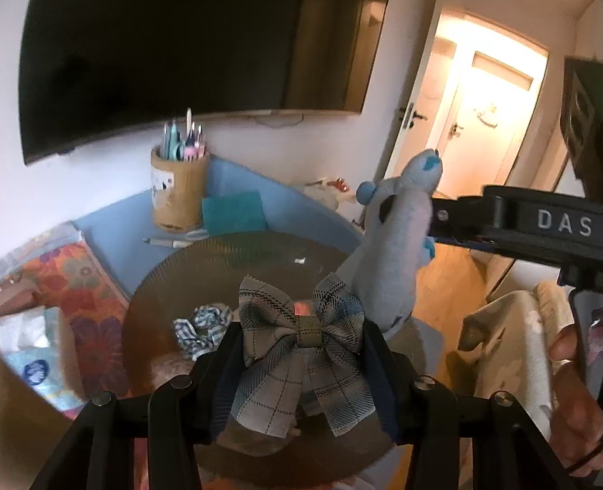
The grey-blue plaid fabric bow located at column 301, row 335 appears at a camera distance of 10.9 cm.
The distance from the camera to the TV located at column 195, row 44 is 32.0 cm.
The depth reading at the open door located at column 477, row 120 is 261.2 cm.
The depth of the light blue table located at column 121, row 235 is 38.4 cm.
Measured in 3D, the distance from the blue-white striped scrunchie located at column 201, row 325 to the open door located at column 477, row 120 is 359.3 cm.
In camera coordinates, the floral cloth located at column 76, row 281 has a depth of 27.8 cm.
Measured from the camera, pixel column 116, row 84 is 26.1 cm away.
